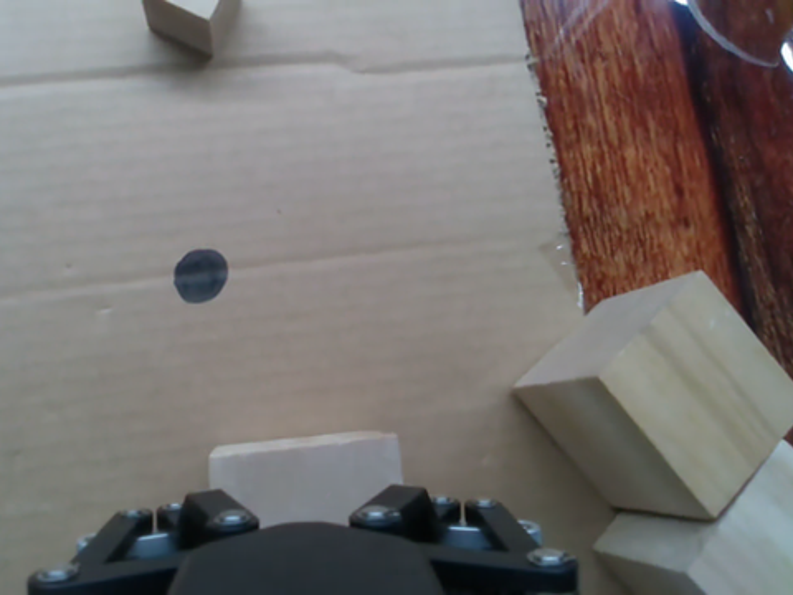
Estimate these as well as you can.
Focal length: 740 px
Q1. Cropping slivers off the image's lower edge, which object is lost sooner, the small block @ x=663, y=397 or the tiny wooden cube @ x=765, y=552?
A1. the tiny wooden cube

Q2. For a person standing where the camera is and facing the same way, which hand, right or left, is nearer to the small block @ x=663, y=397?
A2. right

